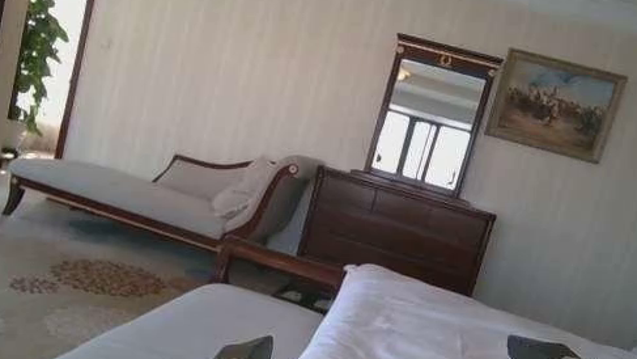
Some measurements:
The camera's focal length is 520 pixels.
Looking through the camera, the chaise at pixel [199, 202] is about 346.5 cm away.
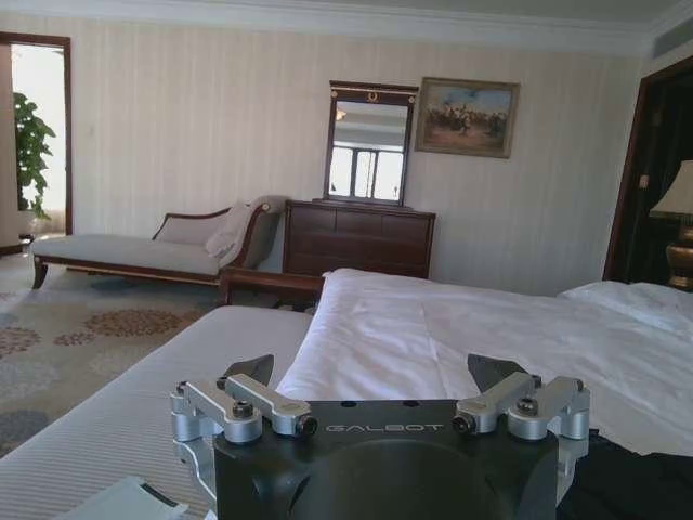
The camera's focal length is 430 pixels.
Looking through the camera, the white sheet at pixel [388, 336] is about 108.6 cm away.
